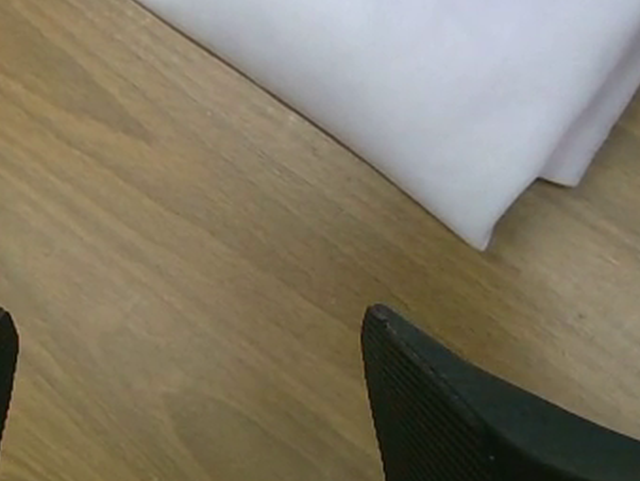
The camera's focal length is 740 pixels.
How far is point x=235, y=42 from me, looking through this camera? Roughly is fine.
0.23 meters
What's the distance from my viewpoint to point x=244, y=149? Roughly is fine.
0.25 meters
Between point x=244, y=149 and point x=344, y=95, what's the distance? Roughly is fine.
0.05 meters
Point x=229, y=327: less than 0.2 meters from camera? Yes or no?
no
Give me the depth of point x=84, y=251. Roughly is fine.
0.26 meters
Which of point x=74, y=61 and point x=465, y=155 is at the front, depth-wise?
point x=465, y=155
